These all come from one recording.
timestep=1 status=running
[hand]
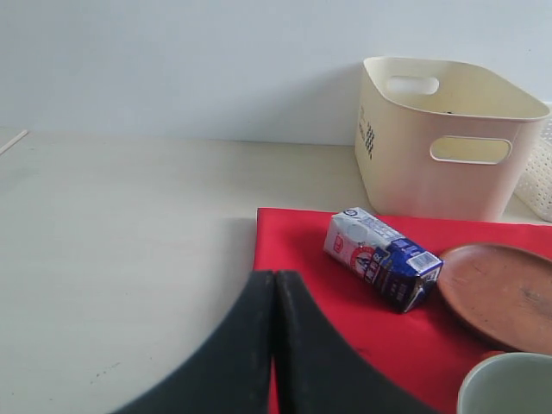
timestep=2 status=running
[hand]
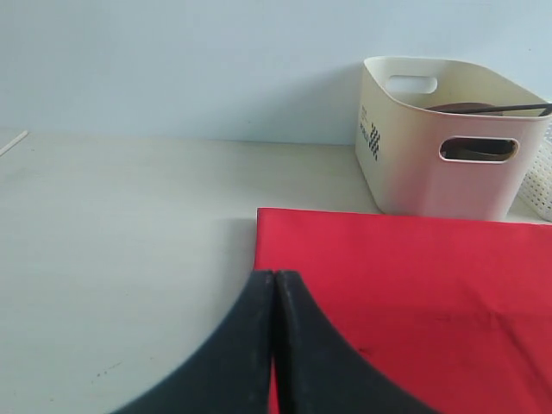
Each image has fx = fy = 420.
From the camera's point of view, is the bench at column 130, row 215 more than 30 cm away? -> Yep.
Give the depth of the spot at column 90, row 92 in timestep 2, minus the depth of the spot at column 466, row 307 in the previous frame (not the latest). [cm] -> 28.5 cm.
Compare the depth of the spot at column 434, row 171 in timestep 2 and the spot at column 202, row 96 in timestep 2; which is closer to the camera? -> The spot at column 434, row 171 in timestep 2.
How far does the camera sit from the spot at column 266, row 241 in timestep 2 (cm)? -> 44.8 cm.
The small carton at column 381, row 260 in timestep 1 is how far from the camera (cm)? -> 37.2 cm.
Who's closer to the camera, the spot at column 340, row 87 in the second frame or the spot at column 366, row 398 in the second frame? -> The spot at column 366, row 398 in the second frame.
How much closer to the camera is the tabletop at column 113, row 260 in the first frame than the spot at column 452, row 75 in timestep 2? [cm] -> 20.7 cm.
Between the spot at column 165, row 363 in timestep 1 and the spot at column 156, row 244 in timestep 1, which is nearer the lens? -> The spot at column 165, row 363 in timestep 1.
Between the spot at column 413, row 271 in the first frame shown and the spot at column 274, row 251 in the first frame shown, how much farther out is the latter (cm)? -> 8.6 cm.
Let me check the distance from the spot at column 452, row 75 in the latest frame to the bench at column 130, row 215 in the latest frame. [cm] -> 50.1 cm.
